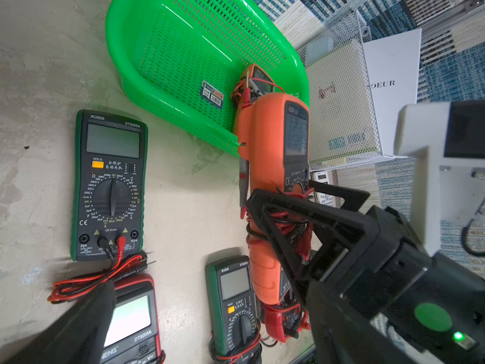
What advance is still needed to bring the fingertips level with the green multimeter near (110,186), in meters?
Roughly 0.154m ahead of the tips.
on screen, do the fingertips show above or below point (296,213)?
In the camera image, the fingertips are below point (296,213).
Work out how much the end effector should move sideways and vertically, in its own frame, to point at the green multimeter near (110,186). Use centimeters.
Shift 12.3cm left and 3.4cm down.
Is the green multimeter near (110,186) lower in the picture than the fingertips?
No.
